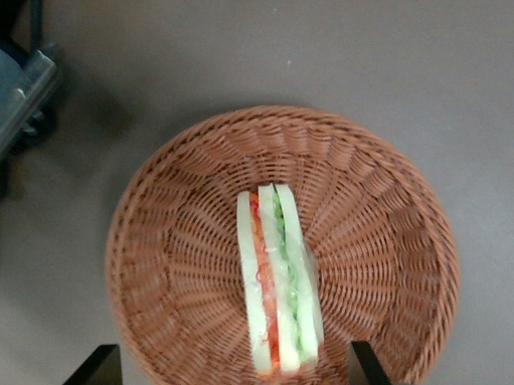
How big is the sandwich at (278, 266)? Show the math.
True size ≈ 14.9 cm
Edges: (269, 185), (290, 375)
Apparent size = √((290 - 269)² + (375 - 185)²) = 191 px
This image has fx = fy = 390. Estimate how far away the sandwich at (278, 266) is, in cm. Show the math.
Distance = focal length × true size / apparent size = 390 × 14.9 / 191 = 30.4 cm
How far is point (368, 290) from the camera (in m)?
0.361
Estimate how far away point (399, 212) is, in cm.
32.8
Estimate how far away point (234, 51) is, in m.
0.345
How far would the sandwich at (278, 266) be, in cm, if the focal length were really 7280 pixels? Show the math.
Distance = focal length × true size / apparent size = 7280 × 14.9 / 191 = 567.9 cm
